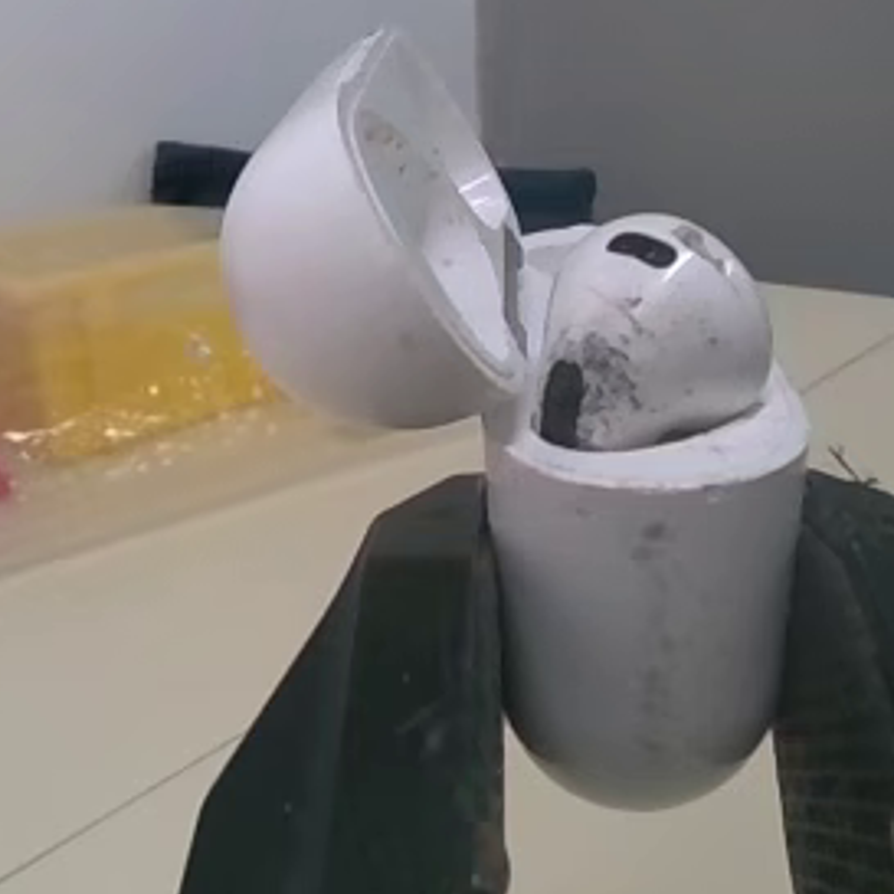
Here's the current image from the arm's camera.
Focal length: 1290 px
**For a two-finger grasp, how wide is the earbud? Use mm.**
14 millimetres

